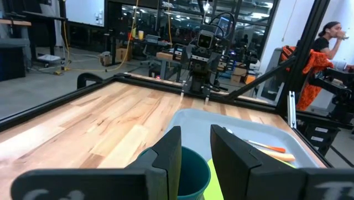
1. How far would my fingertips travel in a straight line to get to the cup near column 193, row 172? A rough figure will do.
I'd put it at 13 cm.
